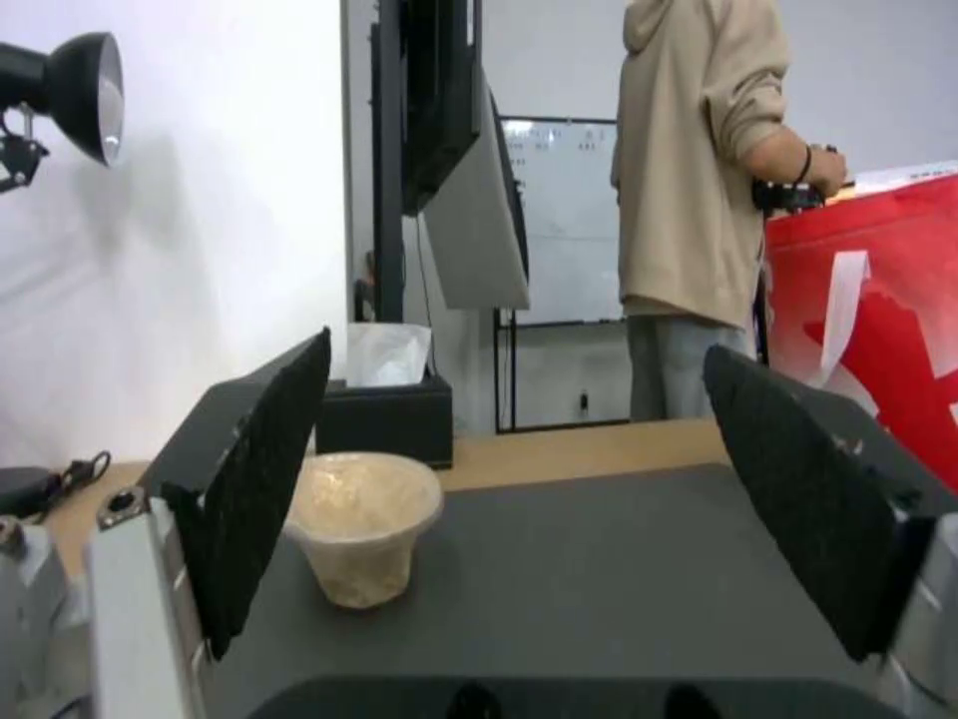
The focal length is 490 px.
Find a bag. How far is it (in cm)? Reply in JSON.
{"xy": [863, 271], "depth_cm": 47.1}
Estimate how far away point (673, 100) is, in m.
1.221
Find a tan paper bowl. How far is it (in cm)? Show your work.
Pixel: (360, 507)
Edges: (337, 603), (382, 454)
Apparent size = √((382 − 337)² + (603 − 454)²) = 156 px
Real size ≈ 15.0 cm
Depth = focal length × real size / apparent size = 490 × 15.0 / 156 = 47.1 cm
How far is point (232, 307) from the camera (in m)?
0.818
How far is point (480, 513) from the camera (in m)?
0.584
